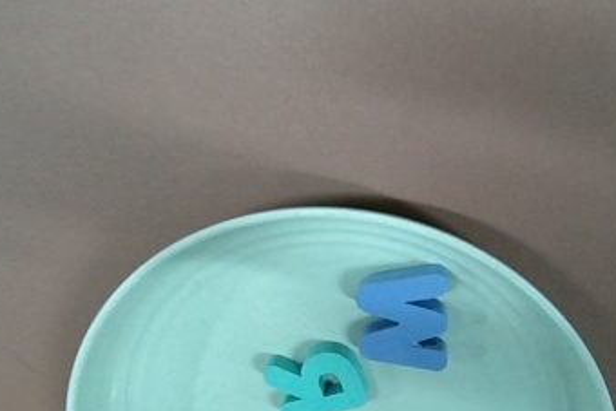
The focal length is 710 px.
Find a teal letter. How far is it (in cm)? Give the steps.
Position in the image: (316, 384)
Endpoints: (281, 392), (360, 368)
Apparent span = √((360 − 281)² + (392 − 368)²) = 83 px
Actual span ≈ 3.2 cm
Depth = focal length × actual span ÷ apparent span = 710 × 3.2 ÷ 83 = 27.4 cm
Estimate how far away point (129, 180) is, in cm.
25.3
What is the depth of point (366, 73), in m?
0.232
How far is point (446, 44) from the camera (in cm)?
22.6
